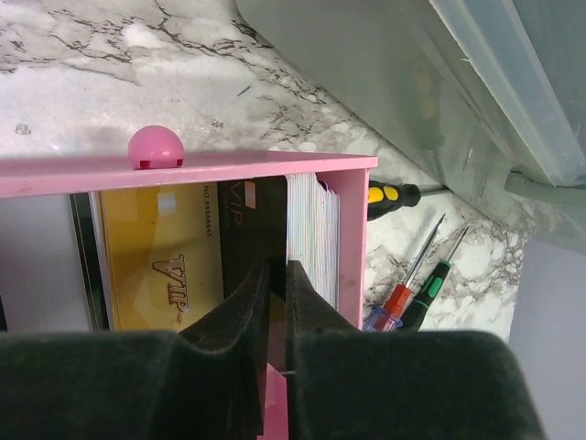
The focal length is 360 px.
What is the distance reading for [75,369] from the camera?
0.031 m

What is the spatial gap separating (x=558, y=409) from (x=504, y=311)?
159 millimetres

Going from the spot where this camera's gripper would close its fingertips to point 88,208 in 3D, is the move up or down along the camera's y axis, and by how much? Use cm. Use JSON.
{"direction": "up", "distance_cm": 2.5}

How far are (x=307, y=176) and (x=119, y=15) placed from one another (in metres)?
0.103

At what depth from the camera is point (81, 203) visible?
0.141 m

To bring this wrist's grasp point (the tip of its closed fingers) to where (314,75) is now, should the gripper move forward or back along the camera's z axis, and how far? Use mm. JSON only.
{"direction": "forward", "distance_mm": 46}

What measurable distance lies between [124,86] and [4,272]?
87mm

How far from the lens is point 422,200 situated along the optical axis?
12.00 inches

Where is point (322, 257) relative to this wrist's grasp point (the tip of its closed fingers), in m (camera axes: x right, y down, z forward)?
(0.017, -0.006, -0.005)

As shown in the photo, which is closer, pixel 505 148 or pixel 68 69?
pixel 68 69

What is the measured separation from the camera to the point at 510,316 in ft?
1.636

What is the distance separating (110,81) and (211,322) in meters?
0.118

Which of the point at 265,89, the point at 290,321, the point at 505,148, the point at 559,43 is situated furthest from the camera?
the point at 265,89

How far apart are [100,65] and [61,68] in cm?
1.4

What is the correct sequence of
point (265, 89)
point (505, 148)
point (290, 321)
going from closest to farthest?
point (290, 321) < point (505, 148) < point (265, 89)

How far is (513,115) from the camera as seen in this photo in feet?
0.438

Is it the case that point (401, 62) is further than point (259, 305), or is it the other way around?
point (401, 62)

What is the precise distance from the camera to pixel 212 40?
17.0cm

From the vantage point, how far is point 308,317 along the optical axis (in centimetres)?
8.7

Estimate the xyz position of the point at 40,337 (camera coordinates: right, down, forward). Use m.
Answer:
(-0.024, 0.011, 0.033)

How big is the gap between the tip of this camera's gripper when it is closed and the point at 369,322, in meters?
0.163

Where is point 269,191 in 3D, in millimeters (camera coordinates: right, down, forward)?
(-10, -12, 134)

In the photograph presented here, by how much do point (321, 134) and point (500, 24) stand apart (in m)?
0.130

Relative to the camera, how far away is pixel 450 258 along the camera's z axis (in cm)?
35.7

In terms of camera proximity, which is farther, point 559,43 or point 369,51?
point 369,51

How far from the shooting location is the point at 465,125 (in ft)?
0.540

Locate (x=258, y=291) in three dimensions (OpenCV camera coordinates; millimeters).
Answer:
(-11, 21, 109)
